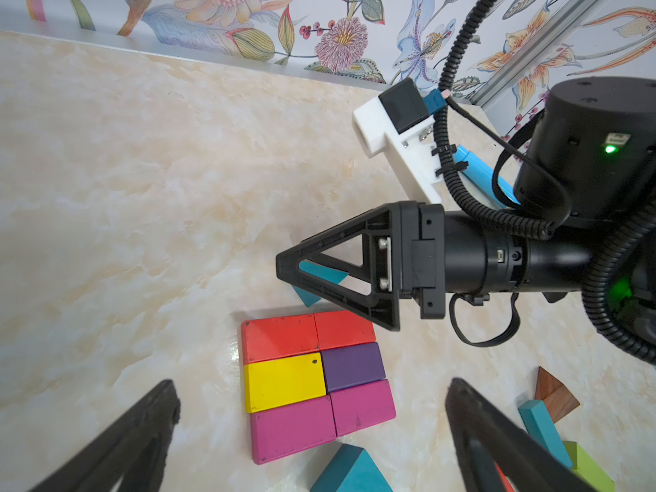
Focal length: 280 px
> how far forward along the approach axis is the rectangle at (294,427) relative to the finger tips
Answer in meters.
0.056 m
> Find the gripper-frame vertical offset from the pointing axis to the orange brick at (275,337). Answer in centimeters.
Down: 7.4 cm
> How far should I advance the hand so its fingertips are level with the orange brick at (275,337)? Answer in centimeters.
9.9 cm
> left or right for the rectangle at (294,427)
Left
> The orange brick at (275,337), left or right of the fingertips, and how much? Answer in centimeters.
Left: 3.0 cm
